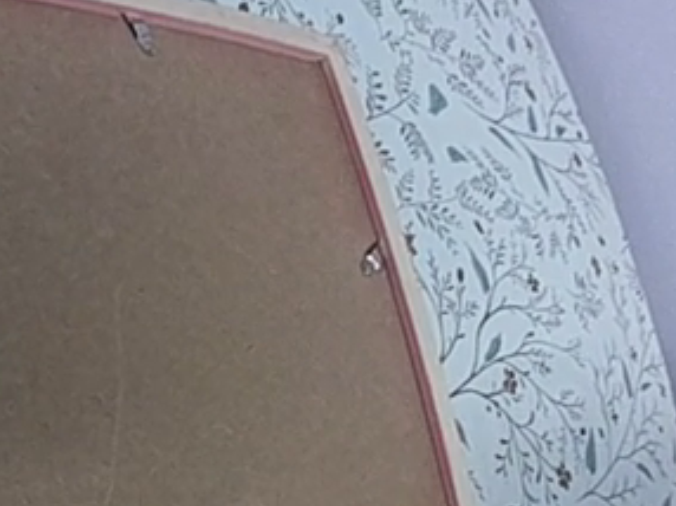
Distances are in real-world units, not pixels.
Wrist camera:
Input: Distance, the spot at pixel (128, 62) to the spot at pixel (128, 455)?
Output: 6.1 inches
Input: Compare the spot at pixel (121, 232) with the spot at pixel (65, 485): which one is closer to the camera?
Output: the spot at pixel (65, 485)
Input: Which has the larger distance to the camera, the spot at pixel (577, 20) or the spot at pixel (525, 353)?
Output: the spot at pixel (577, 20)
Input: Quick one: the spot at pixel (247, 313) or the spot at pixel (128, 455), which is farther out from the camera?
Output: the spot at pixel (247, 313)
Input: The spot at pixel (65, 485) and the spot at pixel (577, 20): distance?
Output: 28.3 inches
